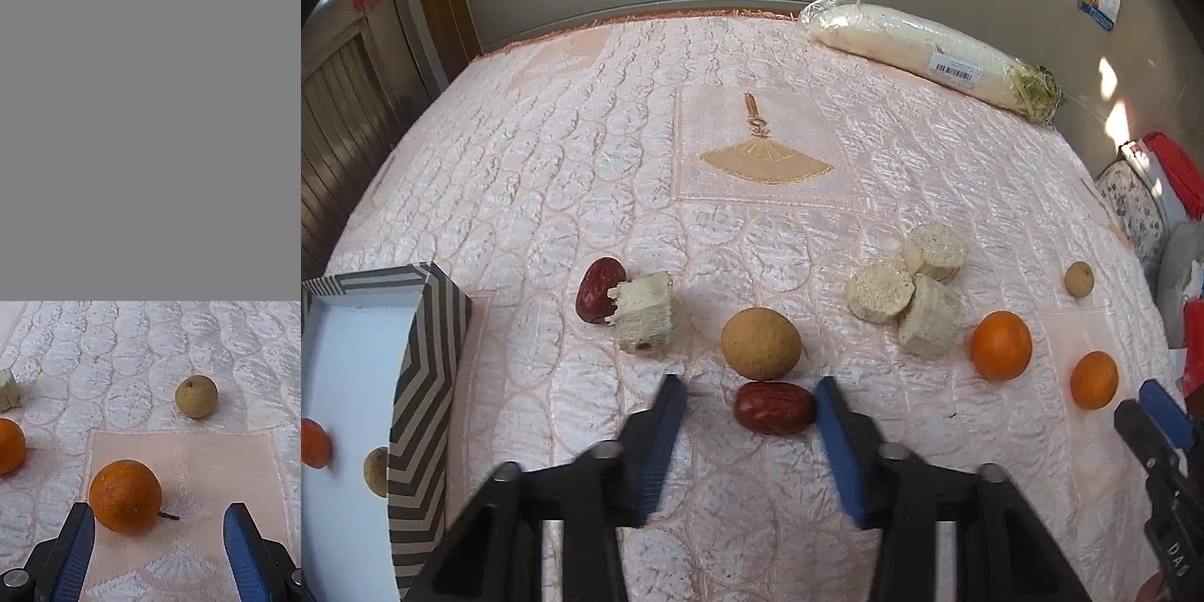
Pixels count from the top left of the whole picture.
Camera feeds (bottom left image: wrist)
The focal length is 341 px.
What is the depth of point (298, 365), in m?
0.225
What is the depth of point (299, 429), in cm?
18.5
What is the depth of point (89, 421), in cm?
20.4
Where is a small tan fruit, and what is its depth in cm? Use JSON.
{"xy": [196, 396], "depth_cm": 18.7}
